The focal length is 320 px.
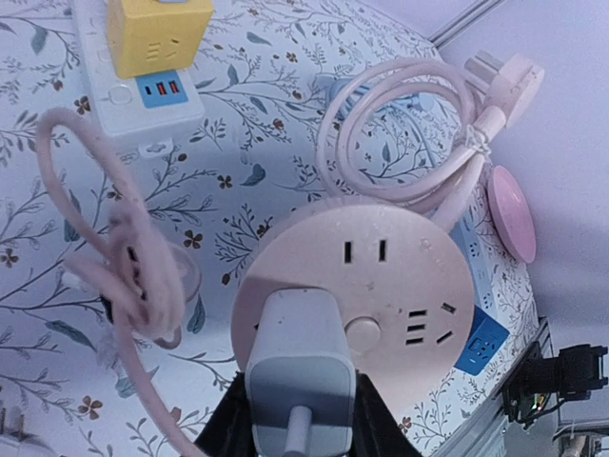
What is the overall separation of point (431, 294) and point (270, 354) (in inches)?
2.92

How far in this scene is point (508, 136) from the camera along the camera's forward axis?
61.6cm

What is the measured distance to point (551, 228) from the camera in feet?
1.813

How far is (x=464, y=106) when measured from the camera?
13.7cm

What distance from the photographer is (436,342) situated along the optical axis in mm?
122

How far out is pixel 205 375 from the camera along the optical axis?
0.191 m

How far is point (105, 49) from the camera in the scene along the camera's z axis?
186mm

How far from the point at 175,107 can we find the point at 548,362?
0.613 m

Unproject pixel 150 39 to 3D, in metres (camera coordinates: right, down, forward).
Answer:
(-0.094, -0.116, 0.166)

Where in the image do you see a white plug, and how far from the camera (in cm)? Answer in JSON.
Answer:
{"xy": [297, 366], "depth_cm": 7.1}

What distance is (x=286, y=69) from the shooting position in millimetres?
331

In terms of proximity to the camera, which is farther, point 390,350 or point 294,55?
point 294,55

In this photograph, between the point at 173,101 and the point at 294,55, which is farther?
the point at 294,55

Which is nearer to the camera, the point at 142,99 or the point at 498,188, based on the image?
the point at 142,99

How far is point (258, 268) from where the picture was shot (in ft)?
0.369

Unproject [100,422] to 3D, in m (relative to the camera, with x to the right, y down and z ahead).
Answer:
(-0.120, 0.118, 0.143)

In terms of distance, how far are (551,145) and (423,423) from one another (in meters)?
0.608

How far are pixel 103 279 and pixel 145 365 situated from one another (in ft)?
0.306

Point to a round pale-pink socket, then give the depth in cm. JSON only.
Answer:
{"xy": [400, 287], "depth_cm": 11.7}
